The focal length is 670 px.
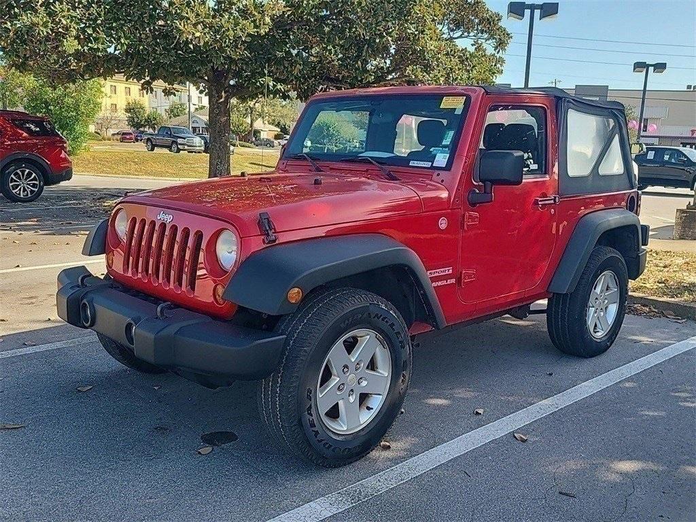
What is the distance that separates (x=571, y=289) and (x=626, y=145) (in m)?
1.65

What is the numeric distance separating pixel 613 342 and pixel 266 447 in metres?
3.29

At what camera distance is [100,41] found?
32.7 feet

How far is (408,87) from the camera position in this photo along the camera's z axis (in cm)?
456

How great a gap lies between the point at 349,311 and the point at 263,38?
348 inches

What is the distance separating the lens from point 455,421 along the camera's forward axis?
4.03 meters

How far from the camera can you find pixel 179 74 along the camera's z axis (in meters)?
11.2

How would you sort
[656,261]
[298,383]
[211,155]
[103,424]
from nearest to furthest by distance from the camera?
1. [298,383]
2. [103,424]
3. [656,261]
4. [211,155]

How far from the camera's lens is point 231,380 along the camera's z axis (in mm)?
3148

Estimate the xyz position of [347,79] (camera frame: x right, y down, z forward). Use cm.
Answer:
(-1, -327, 1205)

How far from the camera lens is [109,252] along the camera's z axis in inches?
155

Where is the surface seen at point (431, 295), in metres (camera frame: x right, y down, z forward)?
(0.47, 0.19, 3.73)

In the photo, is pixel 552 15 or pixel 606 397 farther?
pixel 552 15

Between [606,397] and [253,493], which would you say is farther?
[606,397]

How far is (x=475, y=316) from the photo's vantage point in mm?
4281

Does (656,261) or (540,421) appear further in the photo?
(656,261)

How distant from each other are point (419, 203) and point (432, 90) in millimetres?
994

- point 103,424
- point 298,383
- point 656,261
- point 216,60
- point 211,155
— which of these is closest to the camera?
point 298,383

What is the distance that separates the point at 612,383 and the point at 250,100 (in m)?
10.6

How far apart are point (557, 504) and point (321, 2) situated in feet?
31.2

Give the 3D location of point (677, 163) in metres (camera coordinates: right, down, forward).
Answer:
(11.41, -3.37, 23.09)

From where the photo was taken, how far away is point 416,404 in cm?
427

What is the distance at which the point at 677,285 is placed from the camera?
7.34 m
